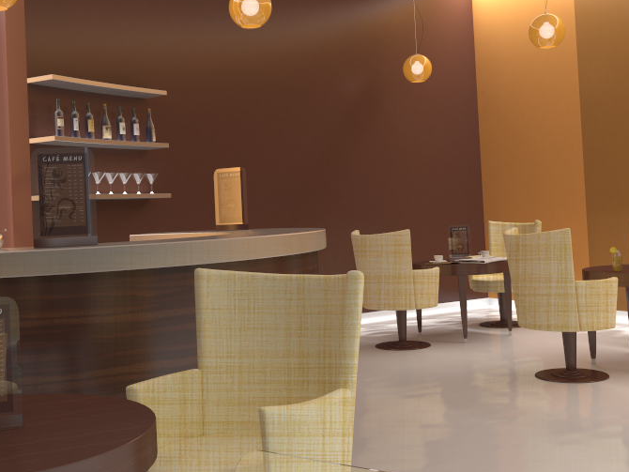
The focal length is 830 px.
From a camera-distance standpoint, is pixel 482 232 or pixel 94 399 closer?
pixel 94 399

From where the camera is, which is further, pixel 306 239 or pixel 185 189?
pixel 185 189

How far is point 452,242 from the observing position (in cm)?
776

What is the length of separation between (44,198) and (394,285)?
401 centimetres

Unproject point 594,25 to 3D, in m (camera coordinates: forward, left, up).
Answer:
(8.26, -2.77, 2.08)

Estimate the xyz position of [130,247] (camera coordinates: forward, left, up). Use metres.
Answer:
(3.29, 0.73, -0.04)

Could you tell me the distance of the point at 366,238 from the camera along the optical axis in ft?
23.0

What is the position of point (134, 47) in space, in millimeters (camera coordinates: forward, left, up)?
(6974, 1534, 1610)

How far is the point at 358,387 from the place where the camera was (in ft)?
18.7

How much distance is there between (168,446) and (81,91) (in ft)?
14.4

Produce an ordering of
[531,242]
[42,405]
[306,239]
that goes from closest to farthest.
[42,405] → [306,239] → [531,242]

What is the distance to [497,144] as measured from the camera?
9.56 metres

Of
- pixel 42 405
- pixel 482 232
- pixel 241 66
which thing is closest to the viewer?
pixel 42 405

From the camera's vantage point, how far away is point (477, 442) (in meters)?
4.29

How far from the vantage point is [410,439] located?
4.38 m

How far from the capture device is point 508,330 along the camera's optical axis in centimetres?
794

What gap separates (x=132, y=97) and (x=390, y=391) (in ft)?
10.9

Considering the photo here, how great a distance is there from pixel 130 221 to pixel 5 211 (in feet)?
3.64

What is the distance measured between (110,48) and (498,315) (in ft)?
16.1

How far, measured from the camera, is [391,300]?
6.99 m

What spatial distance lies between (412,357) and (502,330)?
155cm

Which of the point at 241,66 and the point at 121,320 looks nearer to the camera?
the point at 121,320

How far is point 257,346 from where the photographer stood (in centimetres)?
289
